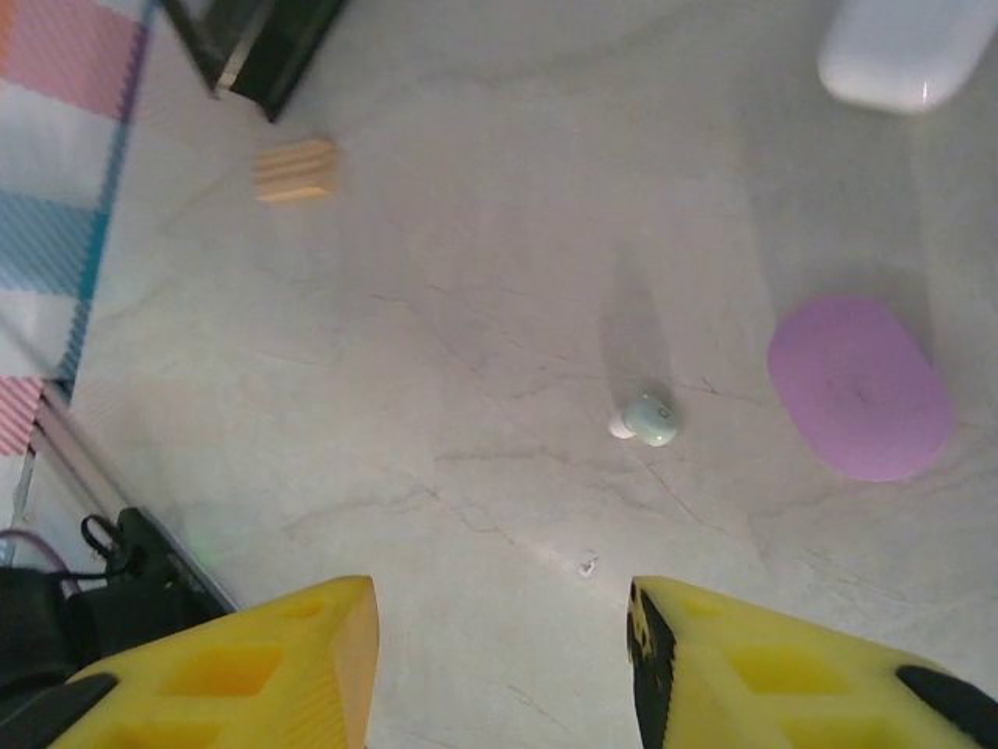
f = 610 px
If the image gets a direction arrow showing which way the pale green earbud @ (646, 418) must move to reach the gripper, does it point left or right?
Left

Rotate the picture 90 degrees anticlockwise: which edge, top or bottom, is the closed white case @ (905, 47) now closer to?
Top

